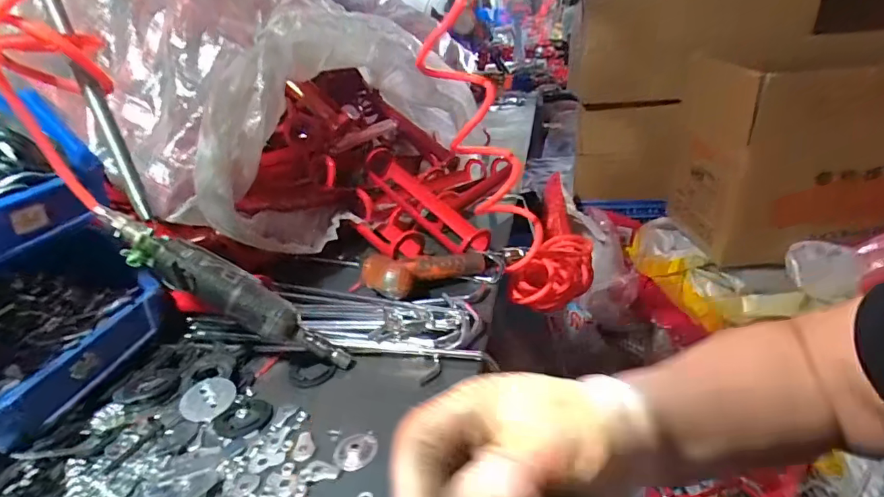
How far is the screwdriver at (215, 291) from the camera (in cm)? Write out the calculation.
Edges: (98, 218), (352, 359)
Actual size parallel to the image plane ≈ 27.3 cm
Apparent size = √((352 − 98)² + (359 − 218)²) = 291 px
Focal length ≈ 480 px
Distance from the camera = focal length × actual size ÷ apparent size = 480 × 27.3 ÷ 291 = 45.0 cm
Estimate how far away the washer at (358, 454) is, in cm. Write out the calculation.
Edges: (333, 453), (377, 453)
Actual size parallel to the image plane ≈ 3.4 cm
Apparent size = 377 − 333 = 44 px
Distance from the camera = focal length × actual size ÷ apparent size = 480 × 3.4 ÷ 44 = 37.1 cm
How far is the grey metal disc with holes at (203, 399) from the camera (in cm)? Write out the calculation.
Edges: (182, 416), (233, 382)
Actual size parallel to the image plane ≈ 5.7 cm
Apparent size = √((233 − 182)² + (416 − 382)²) = 61 px
Distance from the camera = focal length × actual size ÷ apparent size = 480 × 5.7 ÷ 61 = 44.9 cm
